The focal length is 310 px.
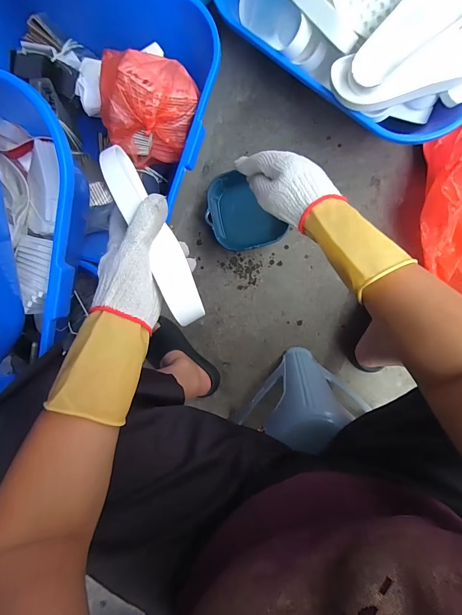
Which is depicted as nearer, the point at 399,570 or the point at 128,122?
the point at 399,570

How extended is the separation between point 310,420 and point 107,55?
2.442 feet

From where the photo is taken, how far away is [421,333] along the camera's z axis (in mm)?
296

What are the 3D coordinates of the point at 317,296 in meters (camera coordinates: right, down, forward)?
(0.218, -0.029, 0.793)

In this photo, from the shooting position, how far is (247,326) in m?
0.83

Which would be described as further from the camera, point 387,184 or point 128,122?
point 387,184

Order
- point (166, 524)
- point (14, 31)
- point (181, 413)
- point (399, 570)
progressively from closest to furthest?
point (399, 570)
point (166, 524)
point (181, 413)
point (14, 31)

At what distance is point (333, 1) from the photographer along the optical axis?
0.57 m

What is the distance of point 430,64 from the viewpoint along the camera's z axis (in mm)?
544

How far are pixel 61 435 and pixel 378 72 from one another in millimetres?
718

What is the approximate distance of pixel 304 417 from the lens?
53.5 cm

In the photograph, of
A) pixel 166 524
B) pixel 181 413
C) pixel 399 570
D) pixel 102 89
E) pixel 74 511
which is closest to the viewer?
pixel 399 570

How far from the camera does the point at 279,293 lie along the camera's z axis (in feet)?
2.67

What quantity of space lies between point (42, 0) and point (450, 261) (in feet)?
3.43

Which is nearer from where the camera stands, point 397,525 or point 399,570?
point 399,570

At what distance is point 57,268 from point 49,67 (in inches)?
20.72

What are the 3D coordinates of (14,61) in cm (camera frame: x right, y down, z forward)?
(-46.1, -52.4, 66.9)

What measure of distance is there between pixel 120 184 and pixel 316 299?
0.57 m

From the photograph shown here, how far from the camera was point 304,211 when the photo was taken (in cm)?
37.3

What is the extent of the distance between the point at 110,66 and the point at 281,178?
0.42 meters

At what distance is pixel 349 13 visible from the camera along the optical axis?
578mm

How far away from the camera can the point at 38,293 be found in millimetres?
477

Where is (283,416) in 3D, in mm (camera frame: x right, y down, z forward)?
(93, 193, 555)
